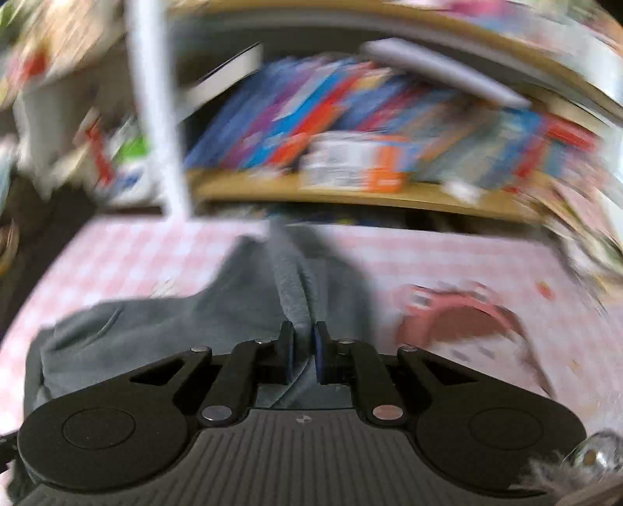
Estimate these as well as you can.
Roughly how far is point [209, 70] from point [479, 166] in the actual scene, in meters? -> 0.482
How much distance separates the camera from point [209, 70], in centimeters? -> 33.5
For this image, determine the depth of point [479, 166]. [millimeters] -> 444
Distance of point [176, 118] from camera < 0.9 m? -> Yep
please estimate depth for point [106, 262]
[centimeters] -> 35.3
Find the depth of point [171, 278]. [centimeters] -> 33.6
